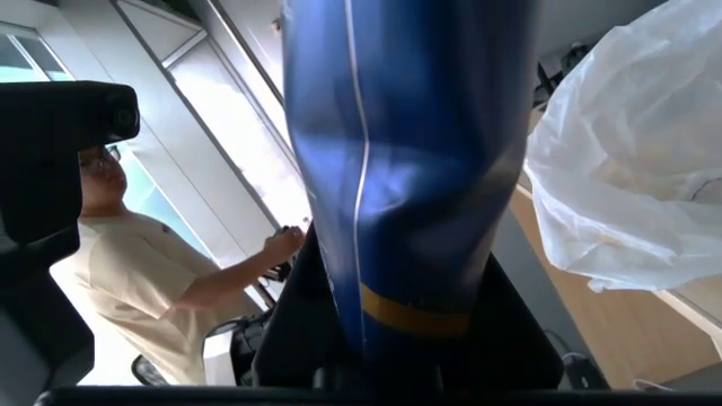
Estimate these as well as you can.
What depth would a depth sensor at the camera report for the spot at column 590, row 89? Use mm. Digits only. 383
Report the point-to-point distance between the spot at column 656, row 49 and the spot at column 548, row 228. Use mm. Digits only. 213
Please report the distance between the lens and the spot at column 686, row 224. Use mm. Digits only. 296
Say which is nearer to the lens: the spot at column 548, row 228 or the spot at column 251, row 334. spot at column 548, row 228
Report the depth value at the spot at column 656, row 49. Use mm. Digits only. 365
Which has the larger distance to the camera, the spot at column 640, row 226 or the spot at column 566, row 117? spot at column 566, row 117
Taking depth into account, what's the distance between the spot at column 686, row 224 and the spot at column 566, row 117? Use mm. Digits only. 146
